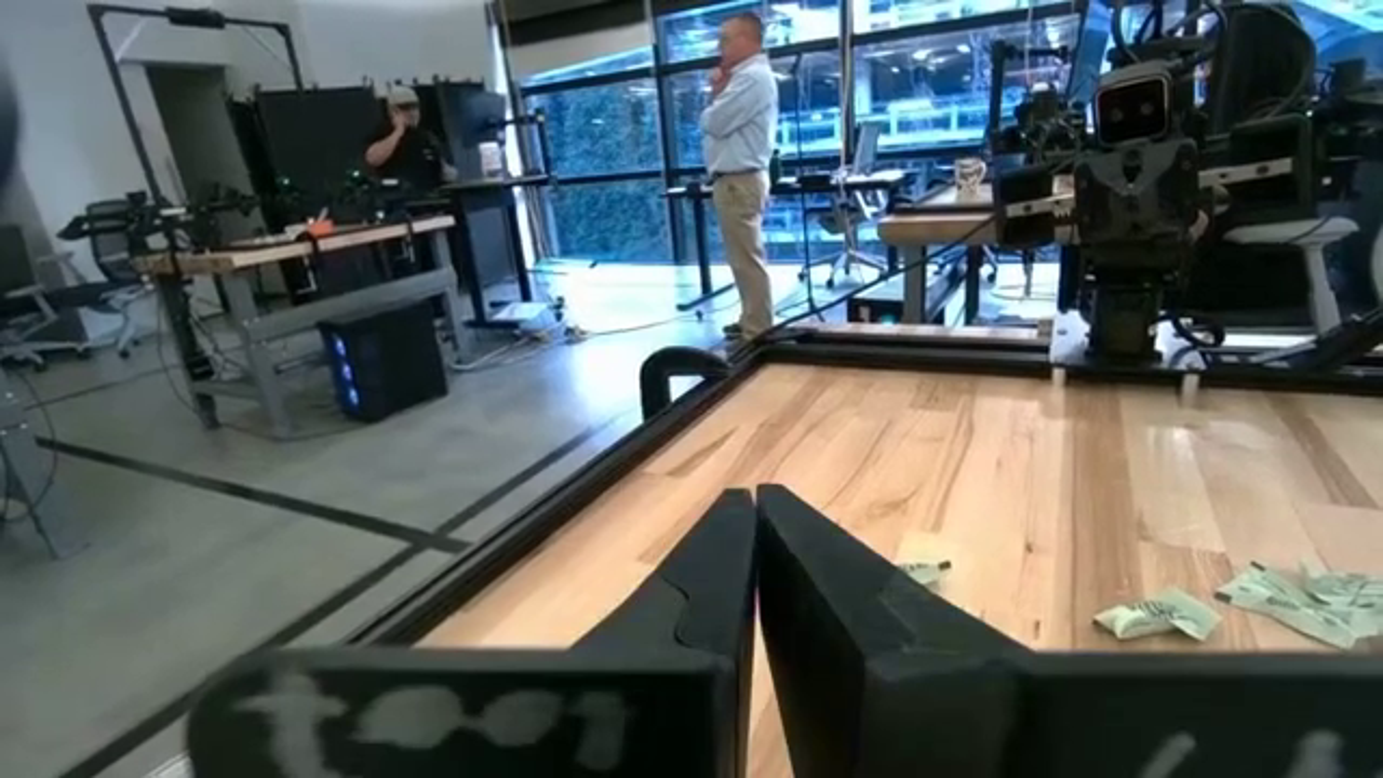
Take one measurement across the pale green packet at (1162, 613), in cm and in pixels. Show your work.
Real span ≈ 5.5 cm
Opposite edges: (1103, 612), (1217, 615)
Span in the image = √((1217 - 1103)² + (615 - 612)²) = 114 px
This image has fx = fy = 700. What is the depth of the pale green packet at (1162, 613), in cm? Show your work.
Distance from the camera = focal length · real span / span in the image = 700 · 5.5 / 114 = 33.8 cm
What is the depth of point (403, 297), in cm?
384.6
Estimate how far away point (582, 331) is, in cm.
474.4
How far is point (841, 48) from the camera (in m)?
4.425
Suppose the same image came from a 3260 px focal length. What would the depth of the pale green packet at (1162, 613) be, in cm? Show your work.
Distance from the camera = focal length · real span / span in the image = 3260 · 5.5 / 114 = 157.3 cm
